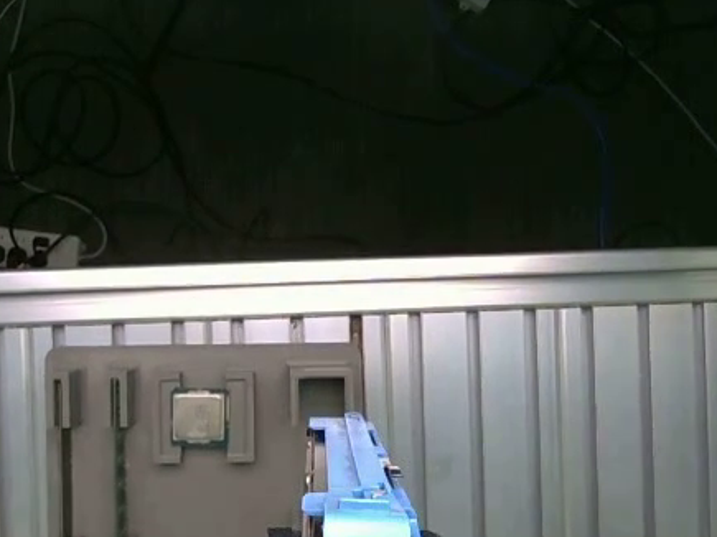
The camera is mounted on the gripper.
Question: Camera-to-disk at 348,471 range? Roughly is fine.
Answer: 172 mm.

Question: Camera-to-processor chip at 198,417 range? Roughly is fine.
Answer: 404 mm.

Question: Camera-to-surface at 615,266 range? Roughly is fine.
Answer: 456 mm.

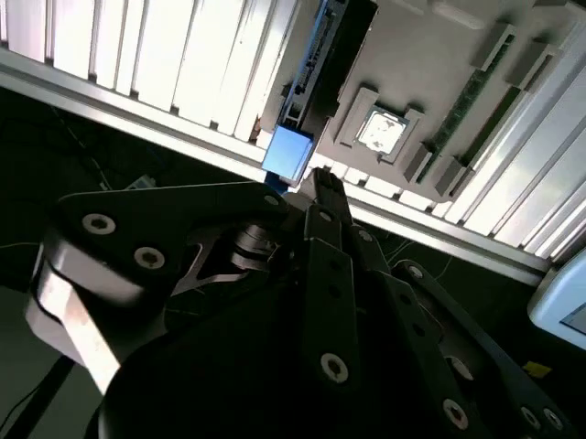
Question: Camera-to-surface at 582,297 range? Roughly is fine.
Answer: 389 mm.

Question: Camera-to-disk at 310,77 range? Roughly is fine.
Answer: 178 mm.

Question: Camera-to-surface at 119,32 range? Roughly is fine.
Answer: 313 mm.

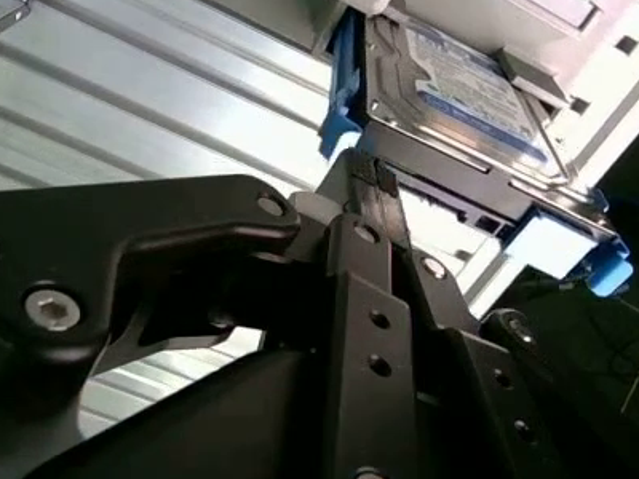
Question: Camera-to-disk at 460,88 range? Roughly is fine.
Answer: 263 mm.

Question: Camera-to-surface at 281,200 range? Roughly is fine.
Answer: 122 mm.

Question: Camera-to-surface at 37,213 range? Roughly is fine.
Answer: 84 mm.

